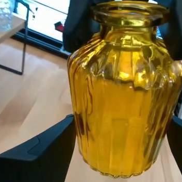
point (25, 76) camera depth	45 centimeters
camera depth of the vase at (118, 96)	7 centimeters
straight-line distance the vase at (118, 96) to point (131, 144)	3 centimeters
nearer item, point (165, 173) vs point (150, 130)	point (150, 130)
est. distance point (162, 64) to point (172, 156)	43 centimeters
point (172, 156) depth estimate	41 centimeters
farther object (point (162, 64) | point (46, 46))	point (46, 46)
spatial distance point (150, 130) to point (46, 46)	54 centimeters
